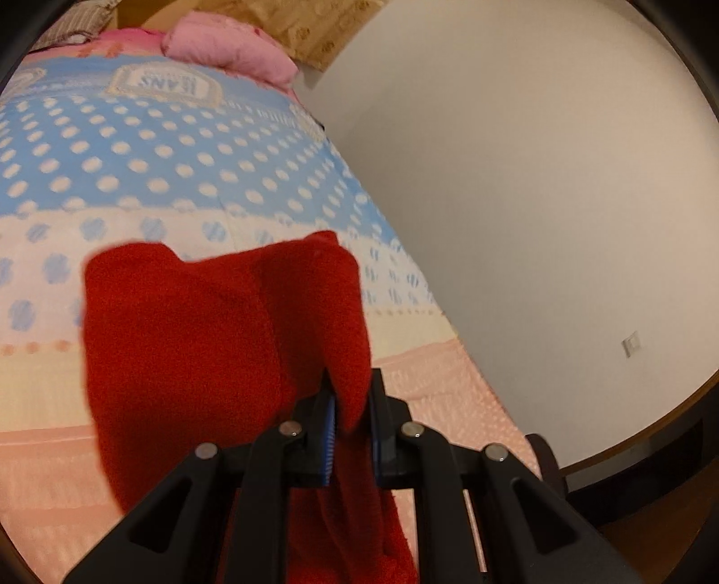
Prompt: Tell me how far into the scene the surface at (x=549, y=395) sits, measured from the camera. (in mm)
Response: around 1017mm

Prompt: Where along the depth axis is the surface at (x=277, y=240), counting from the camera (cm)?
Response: around 34.6cm

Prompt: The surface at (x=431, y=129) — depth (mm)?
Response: around 1255mm

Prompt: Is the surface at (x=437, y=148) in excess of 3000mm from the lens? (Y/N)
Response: N

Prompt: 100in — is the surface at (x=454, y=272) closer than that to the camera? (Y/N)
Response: Y

